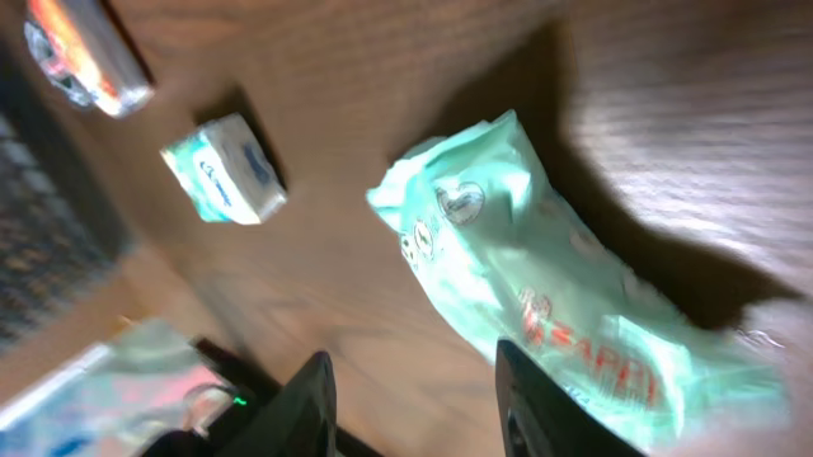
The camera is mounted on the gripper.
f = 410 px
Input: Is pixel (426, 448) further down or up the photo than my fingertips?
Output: down
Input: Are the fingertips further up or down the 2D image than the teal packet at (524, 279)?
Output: down
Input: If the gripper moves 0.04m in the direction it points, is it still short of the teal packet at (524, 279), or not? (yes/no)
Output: no
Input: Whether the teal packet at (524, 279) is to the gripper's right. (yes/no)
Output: yes
